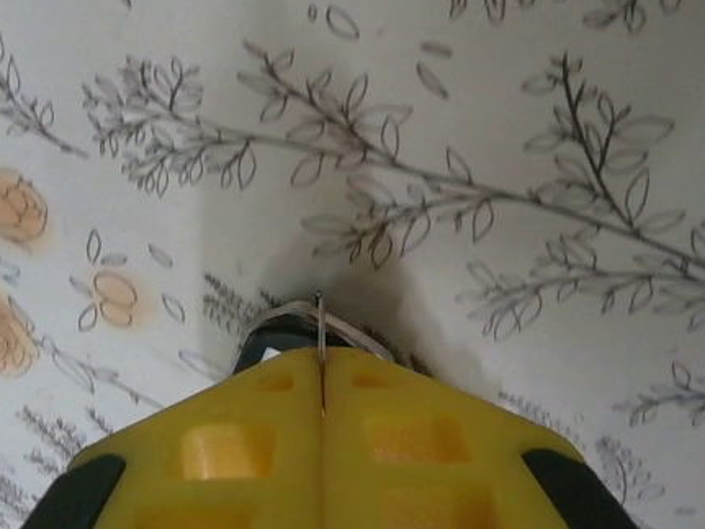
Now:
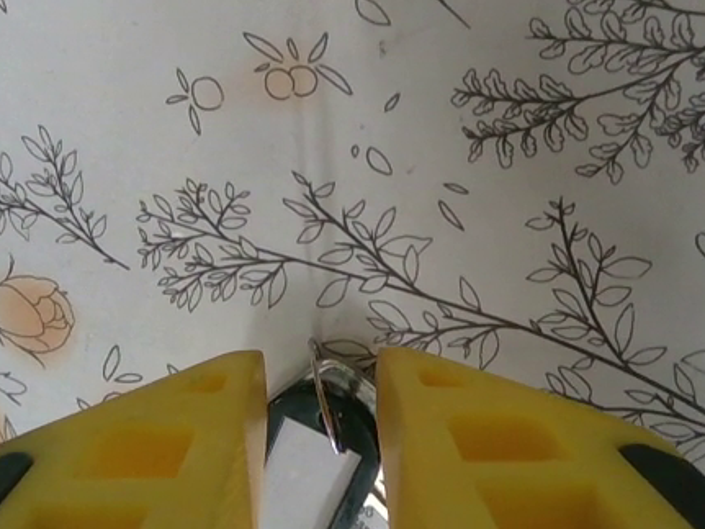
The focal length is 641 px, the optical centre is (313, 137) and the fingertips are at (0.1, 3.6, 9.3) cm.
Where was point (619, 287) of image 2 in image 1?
[633, 151]
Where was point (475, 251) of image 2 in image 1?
[463, 119]
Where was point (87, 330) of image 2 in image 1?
[62, 216]
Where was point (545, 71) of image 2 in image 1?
out of view
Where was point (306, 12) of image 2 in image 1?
out of view
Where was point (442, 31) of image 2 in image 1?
out of view
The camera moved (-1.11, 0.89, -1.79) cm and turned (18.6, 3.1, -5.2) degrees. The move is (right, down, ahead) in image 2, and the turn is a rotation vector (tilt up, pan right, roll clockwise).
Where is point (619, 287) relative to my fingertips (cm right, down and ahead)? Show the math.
Match in image 1: (633, 151)
Lens distortion: small
Without the rotation = (633, 151) rotated by (-18.6, -3.1, 5.2) degrees = (599, 395)
Parallax in y = 395 − 287 = 108 px
Pixels from centre = 395 − 137 = 258 px
Depth = (focal length × move down − pixels from centre × move ahead) ÷ parallax = (641 × 0.89 − 258 × (-1.79)) ÷ 108 = (570.49 − (-461.82)) ÷ 108 = 1032.31 ÷ 108 = 9.6 cm
Right of the camera = (x − centre x) × depth ÷ focal length = (619 − 313) × 9.6 ÷ 641 = 4.6 cm
Down from the camera = (y − centre y) × depth ÷ focal length = (287 − 137) × 9.6 ÷ 641 = 2.2 cm
Offset = (right, down, depth) − fingertips = (4.6, 2.2, 9.6) − (0.1, 3.6, 9.3) = (4.5, -1.4, 0.3) cm
Would closing now pinch that exact spot? maybe
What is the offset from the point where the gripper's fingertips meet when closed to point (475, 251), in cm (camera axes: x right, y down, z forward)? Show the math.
Match in image 1: (463, 119)
Lens distortion: small
Without the rotation = (463, 119) rotated by (-18.6, -3.1, 5.2) degrees = (424, 345)
Parallax in y = 345 − 251 = 94 px
Pixels from centre = 345 − 137 = 208 px
Depth = (focal length × move down − pixels from centre × move ahead) ÷ parallax = (641 × 0.89 − 208 × (-1.79)) ÷ 94 = (570.49 − (-372.32)) ÷ 94 = 942.81 ÷ 94 = 10.0 cm
Right of the camera = (x − centre x) × depth ÷ focal length = (475 − 313) × 10.0 ÷ 641 = 2.5 cm
Down from the camera = (y − centre y) × depth ÷ focal length = (251 − 137) × 10.0 ÷ 641 = 1.8 cm
Offset = (right, down, depth) − fingertips = (2.5, 1.8, 10.0) − (0.1, 3.6, 9.3) = (2.4, -1.8, 0.7) cm
Would closing now pinch that exact spot? maybe
